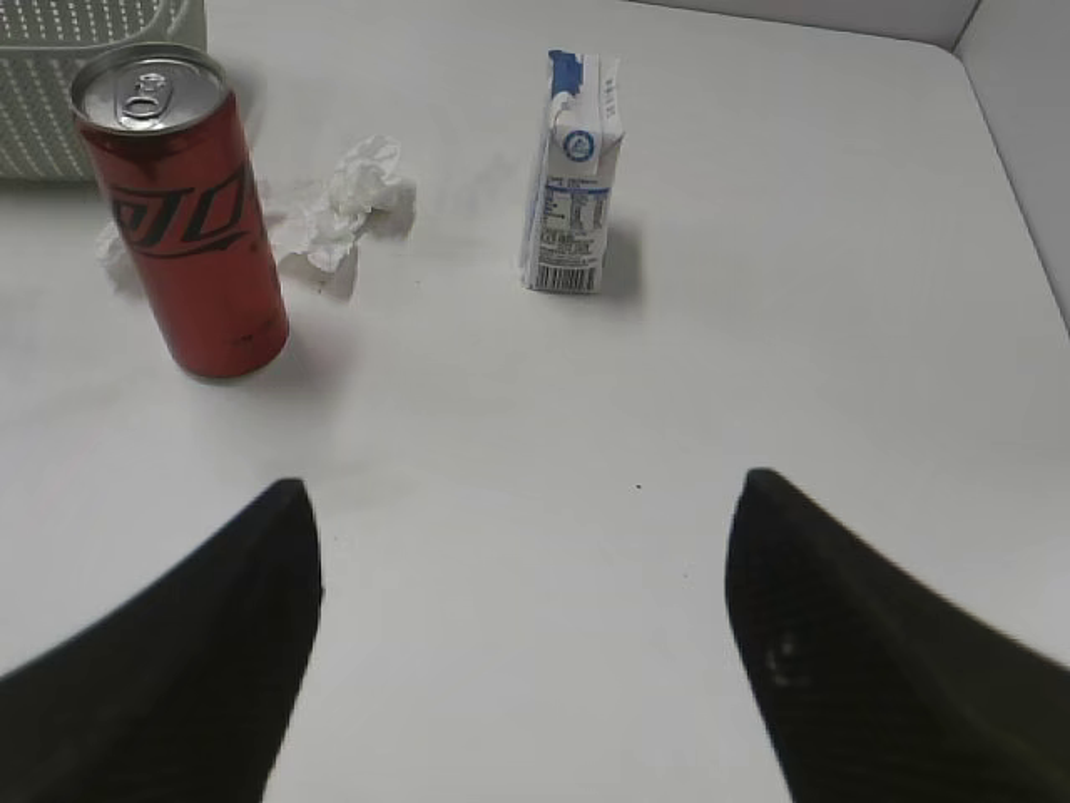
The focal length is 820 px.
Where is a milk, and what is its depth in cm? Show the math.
Location: (565, 226)
Endpoints: (558, 290), (591, 55)
Apparent size = sqrt((591 - 558)^2 + (290 - 55)^2) = 237 px
Actual size ≈ 11.5 cm
Depth = focal length * actual size / apparent size = 820 * 11.5 / 237 = 39.8 cm
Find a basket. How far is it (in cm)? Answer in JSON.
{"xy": [35, 138], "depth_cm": 41.7}
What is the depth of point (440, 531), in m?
0.340
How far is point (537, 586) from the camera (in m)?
0.329
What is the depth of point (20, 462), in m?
0.342
